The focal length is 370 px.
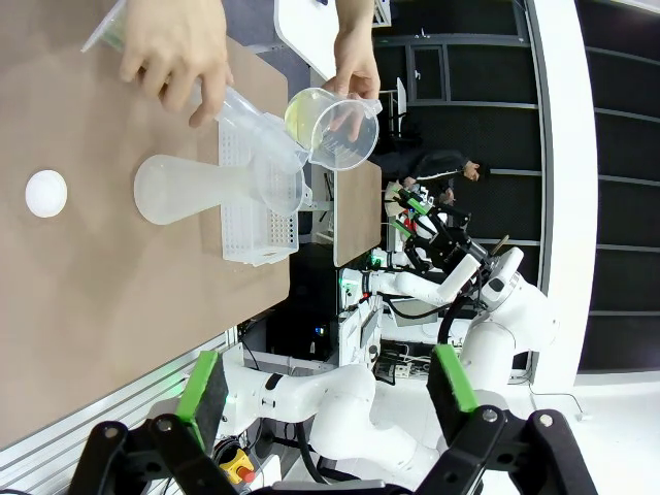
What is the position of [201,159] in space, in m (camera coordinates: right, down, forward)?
(-0.222, -0.168, 0.618)

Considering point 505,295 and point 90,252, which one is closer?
point 90,252

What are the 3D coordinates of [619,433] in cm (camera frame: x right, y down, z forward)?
(347.9, 213.4, 309.0)

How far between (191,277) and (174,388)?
31.1cm

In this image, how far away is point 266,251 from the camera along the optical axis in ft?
2.621

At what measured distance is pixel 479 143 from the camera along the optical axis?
468.8cm

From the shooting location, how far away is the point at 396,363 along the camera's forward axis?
4568 millimetres

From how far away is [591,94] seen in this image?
3770 millimetres

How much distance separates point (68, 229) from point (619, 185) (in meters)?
5.530

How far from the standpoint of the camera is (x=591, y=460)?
285.3cm

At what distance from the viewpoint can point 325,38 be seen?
1.230m

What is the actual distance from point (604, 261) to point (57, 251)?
5.496 meters

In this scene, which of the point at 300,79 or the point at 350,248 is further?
the point at 300,79

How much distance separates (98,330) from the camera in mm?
415

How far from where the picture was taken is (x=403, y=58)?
4872 mm

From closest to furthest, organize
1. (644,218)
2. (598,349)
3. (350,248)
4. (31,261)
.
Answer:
(31,261), (350,248), (644,218), (598,349)

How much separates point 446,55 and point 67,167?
5.460 meters

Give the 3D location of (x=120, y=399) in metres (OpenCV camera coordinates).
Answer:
(-0.390, 0.272, 0.591)

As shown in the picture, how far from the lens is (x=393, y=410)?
4.180 meters

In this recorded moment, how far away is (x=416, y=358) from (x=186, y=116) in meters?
4.553

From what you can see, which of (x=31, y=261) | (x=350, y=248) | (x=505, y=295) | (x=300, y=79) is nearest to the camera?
(x=31, y=261)

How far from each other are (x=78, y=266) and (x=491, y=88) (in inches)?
213.19

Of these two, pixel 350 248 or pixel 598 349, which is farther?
pixel 598 349
